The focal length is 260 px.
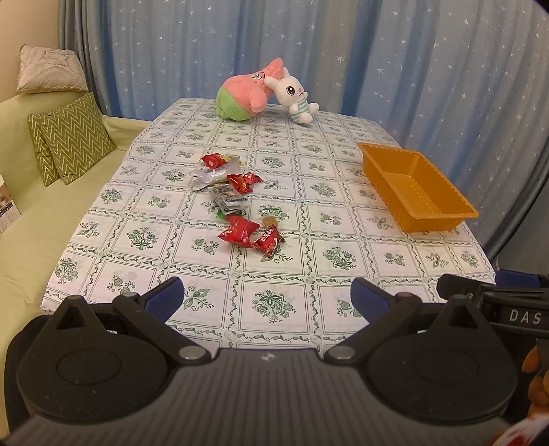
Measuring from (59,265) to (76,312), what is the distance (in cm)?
32.0

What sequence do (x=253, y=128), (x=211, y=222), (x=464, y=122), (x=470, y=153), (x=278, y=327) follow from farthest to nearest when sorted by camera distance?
(x=470, y=153)
(x=464, y=122)
(x=253, y=128)
(x=211, y=222)
(x=278, y=327)

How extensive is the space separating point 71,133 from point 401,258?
1.329 metres

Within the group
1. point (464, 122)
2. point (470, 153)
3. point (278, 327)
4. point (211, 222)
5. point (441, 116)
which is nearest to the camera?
point (278, 327)

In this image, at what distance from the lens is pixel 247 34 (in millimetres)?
883

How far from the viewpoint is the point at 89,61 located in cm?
95.7

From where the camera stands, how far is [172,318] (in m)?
0.268

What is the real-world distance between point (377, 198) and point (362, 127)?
0.443 m

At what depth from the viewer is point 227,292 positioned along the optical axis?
306 mm

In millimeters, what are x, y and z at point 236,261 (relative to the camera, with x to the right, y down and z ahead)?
(-42, 60, 344)

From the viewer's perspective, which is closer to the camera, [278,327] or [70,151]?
[278,327]

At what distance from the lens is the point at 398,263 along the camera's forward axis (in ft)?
1.211

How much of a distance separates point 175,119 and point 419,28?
977mm

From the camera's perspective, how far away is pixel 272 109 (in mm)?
837

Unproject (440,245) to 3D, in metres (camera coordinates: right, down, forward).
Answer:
(0.332, 0.054, 0.410)

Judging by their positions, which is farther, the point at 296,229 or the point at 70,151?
the point at 70,151

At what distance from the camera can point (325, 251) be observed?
1.232 feet

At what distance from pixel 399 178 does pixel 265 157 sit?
1.117 ft

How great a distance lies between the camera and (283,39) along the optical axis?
0.827m

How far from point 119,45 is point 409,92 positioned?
1.420 metres

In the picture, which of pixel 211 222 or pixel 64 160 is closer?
pixel 211 222

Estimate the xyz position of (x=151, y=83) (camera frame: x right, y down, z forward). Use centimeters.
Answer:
(-58.7, -67.4, 107.6)

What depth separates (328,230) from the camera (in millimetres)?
413
